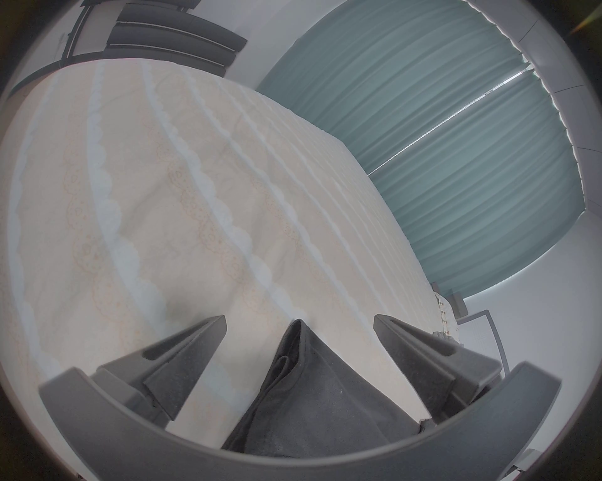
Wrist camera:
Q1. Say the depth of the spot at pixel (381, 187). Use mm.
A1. approx. 1370mm

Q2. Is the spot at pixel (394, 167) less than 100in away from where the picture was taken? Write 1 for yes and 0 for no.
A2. 1

